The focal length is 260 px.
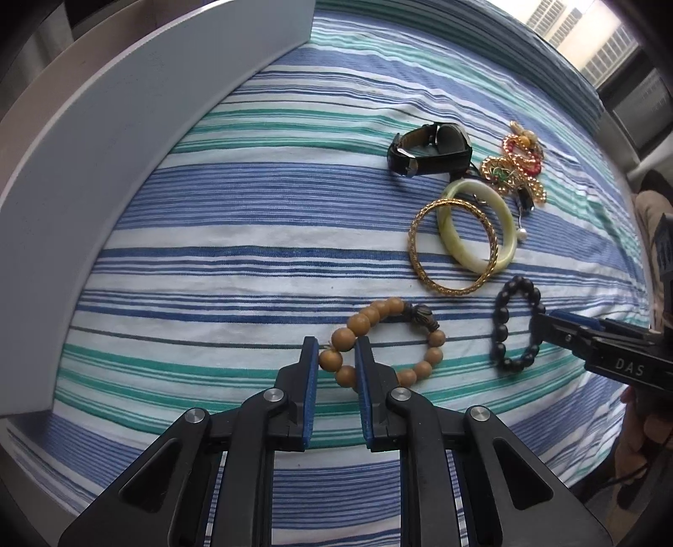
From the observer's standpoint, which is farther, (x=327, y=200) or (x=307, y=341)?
(x=327, y=200)

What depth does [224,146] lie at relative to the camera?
16.0 cm

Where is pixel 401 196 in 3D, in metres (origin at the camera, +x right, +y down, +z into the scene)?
(0.047, -0.057, 0.172)

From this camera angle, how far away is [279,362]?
0.132 m

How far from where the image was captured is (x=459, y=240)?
0.159 m

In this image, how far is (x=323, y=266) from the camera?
15.0 cm

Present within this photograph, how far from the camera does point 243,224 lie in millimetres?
148

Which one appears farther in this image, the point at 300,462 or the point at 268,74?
the point at 268,74

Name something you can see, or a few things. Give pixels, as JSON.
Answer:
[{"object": "tan wooden-bead stretch bracelet", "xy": [380, 346]}]

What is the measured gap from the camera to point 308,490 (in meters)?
0.114

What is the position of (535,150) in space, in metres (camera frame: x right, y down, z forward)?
(0.258, -0.164, 0.226)

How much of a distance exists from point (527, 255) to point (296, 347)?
205mm

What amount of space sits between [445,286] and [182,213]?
178 mm

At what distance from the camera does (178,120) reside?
0.463ft

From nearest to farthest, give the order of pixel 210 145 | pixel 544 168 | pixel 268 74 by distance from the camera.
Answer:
pixel 210 145, pixel 268 74, pixel 544 168

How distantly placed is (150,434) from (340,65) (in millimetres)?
359

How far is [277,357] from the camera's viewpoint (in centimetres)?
13.3

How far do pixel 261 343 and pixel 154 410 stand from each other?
0.082 metres
